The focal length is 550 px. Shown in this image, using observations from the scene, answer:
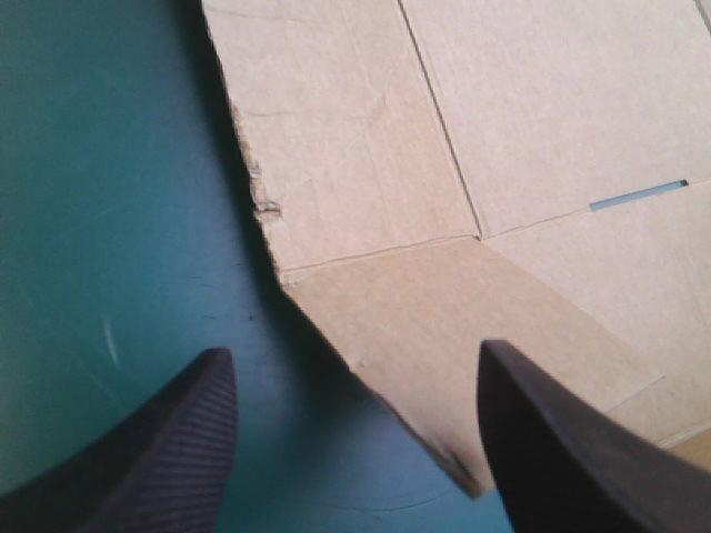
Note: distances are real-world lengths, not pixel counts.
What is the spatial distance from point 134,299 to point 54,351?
29 mm

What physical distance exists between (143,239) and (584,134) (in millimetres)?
195

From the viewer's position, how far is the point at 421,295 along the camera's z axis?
19.1 centimetres

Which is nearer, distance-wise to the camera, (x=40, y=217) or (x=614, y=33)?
(x=40, y=217)

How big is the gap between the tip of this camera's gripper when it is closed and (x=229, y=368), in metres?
0.03

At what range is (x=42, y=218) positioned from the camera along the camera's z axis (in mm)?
189

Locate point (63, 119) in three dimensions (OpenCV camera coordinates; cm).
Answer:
(-10.3, -4.3, 19.8)

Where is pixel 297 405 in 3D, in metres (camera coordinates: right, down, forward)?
(-0.019, 0.059, 0.195)

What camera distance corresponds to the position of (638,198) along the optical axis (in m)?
0.25

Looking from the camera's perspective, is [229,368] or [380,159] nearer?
[229,368]

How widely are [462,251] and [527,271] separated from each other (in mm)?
29

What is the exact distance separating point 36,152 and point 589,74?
237 millimetres

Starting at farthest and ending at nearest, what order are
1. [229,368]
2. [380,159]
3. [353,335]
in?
[380,159]
[353,335]
[229,368]

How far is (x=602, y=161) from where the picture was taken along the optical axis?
252 millimetres

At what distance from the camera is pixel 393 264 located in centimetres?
20.6

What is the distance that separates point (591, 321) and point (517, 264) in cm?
4.1

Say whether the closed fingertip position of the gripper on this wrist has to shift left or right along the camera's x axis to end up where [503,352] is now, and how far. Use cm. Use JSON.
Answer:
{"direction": "right", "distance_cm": 2.8}

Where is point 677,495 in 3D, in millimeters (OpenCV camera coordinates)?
(37, 29, 63)

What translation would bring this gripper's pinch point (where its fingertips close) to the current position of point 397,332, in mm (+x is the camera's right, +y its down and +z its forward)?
(13, -2, 51)

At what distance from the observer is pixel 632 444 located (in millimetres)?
77

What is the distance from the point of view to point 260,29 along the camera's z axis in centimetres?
20.9

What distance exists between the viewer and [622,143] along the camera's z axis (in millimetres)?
257

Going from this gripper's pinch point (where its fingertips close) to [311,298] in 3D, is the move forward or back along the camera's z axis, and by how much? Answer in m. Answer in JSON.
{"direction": "forward", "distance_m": 0.061}

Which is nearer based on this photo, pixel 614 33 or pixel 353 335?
pixel 353 335

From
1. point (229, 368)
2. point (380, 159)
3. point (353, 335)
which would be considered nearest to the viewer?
point (229, 368)

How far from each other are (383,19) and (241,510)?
0.20m

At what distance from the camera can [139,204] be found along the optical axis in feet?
0.65
